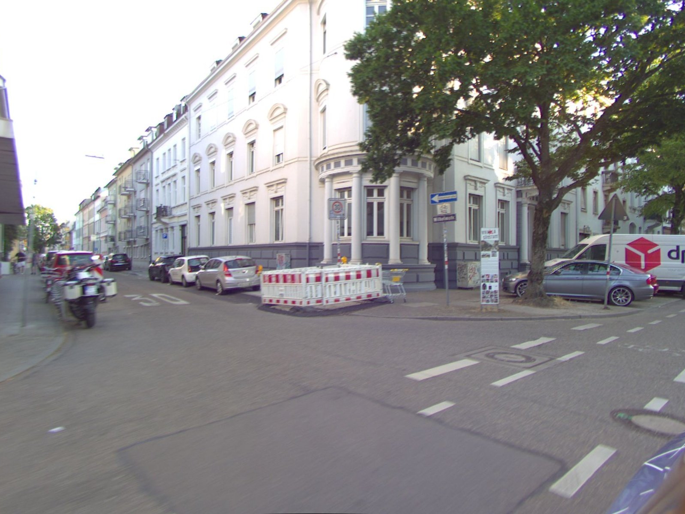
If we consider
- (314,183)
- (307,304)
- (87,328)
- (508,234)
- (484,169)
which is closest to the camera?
(87,328)

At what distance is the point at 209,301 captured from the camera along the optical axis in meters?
14.5

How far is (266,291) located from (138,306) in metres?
3.95

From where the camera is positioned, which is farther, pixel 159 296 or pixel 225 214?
pixel 225 214

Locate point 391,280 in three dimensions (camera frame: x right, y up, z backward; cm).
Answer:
(156, -74, -1374)

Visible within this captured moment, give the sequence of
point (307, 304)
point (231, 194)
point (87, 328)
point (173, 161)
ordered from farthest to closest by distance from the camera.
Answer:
point (173, 161) → point (231, 194) → point (307, 304) → point (87, 328)

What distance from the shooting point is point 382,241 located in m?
16.6

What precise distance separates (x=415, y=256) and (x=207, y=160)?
1789 centimetres

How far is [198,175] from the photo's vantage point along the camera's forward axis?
101 feet

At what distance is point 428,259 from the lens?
56.8 feet

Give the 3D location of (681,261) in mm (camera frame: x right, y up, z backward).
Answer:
(13798, -193, -18220)

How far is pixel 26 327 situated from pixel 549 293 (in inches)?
537

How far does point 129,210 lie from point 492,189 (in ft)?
146

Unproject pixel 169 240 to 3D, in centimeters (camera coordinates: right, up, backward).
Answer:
(-1477, 132, -3547)

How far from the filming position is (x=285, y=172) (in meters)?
20.1

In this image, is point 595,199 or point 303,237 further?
point 595,199

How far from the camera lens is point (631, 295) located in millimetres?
14570

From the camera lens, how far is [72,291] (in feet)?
28.2

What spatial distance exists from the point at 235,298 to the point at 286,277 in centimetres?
372

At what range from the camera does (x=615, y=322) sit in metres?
10.4

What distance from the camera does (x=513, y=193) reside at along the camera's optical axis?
73.8 ft

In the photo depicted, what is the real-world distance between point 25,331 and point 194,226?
2353 centimetres

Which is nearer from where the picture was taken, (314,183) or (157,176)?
(314,183)
